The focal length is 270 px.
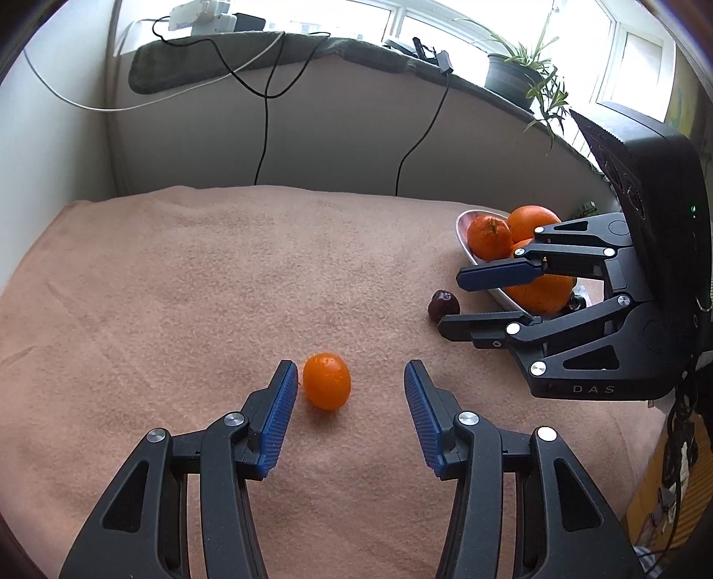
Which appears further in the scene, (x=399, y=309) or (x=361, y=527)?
(x=399, y=309)

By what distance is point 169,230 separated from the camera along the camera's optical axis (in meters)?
0.19

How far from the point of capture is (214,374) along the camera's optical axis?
0.426 feet

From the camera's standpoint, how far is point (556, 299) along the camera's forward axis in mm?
180

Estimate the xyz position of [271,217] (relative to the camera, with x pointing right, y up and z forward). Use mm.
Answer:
(-71, 70, 231)

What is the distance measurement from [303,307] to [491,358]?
0.14m

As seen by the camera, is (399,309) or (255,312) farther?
(399,309)

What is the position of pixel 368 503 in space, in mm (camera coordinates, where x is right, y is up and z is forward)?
(8, -96, 100)

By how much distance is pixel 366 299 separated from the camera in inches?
7.49

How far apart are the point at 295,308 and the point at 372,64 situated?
0.37m

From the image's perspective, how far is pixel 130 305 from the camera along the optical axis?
0.461 ft

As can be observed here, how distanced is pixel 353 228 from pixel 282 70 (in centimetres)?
26.7

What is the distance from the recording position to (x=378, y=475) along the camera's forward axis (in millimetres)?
111

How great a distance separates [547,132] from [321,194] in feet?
1.88

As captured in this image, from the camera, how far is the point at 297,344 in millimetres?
156

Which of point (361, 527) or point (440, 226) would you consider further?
point (440, 226)

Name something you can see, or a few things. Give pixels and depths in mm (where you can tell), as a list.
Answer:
- cherry (443, 304): 182 mm
- potted plant (517, 75)
- bowl (463, 222)
- pink cloth (200, 276): 172 mm
- small orange kumquat (326, 380): 124 mm

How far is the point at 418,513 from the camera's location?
0.10 metres
